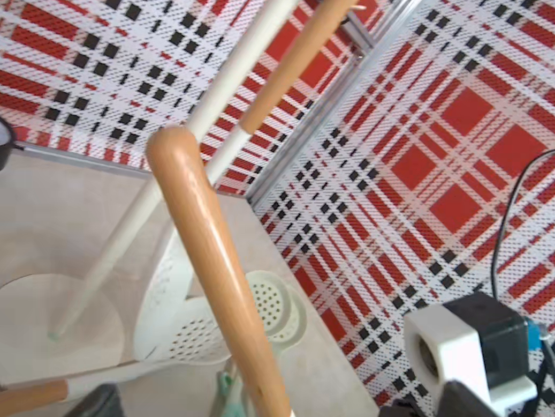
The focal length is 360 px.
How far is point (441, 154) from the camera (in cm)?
73.1
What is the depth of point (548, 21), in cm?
65.2
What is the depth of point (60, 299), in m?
0.41
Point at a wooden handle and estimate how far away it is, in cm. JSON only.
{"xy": [174, 156], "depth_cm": 12.9}
